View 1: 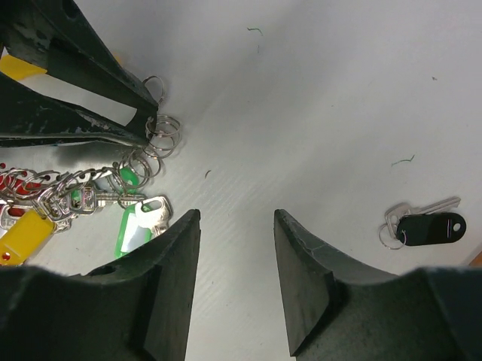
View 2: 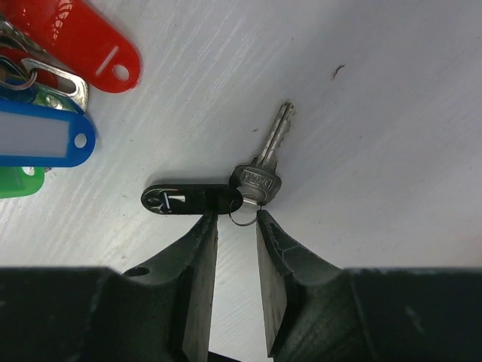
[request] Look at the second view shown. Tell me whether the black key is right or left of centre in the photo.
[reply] Left.
